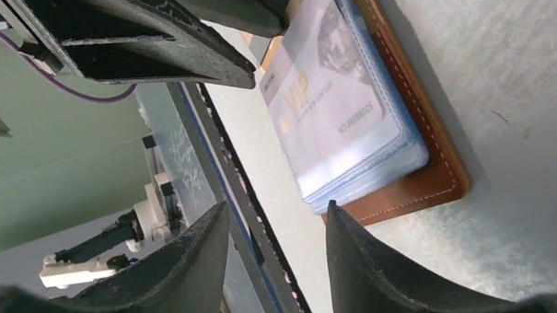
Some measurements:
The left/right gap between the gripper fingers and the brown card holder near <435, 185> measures 5.0 centimeters right.
